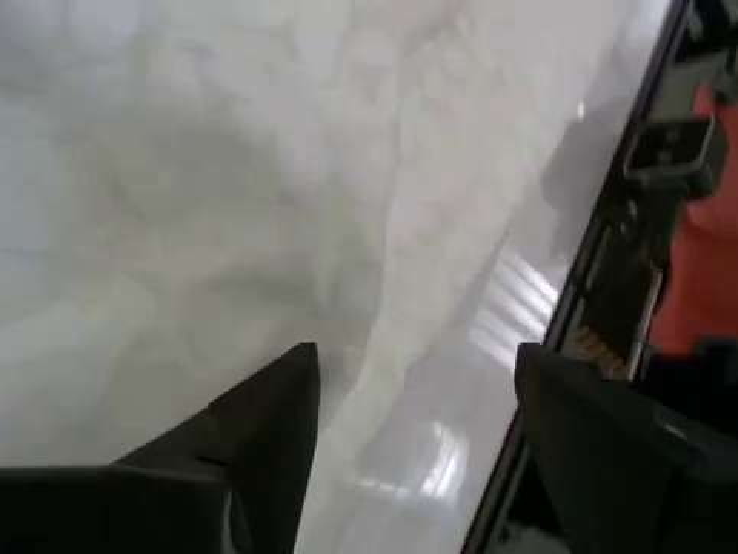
What's the camera depth reading for the surface at 357,477? Reply in plain English. Answer: Looks like 0.197 metres.
I need to know which of the surface at 640,419 and the surface at 677,145 is farther from the camera. Reply in plain English. Answer: The surface at 677,145 lies farther out.
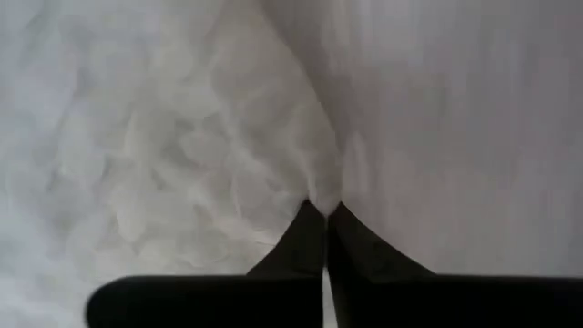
What's the camera depth reading for the surface at 511,237? Reply in plain English. Answer: Looks like 0.105 metres.
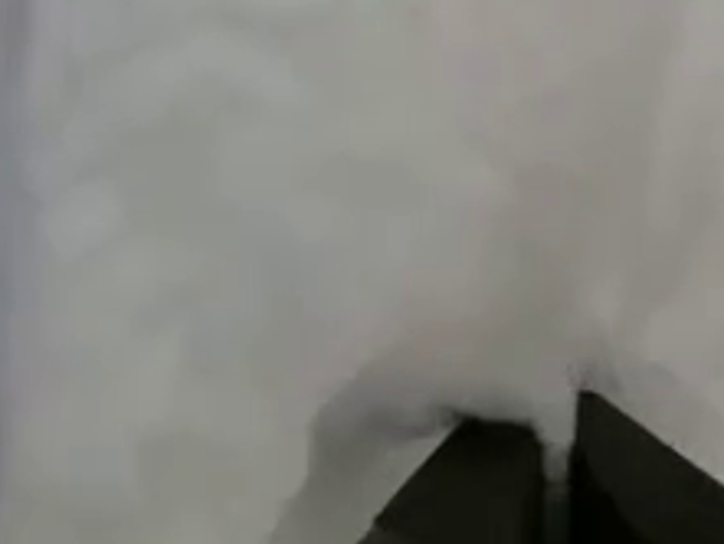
What's the camera depth reading for the surface at 666,535? Reply in plain English. Answer: Looks like 0.071 metres.
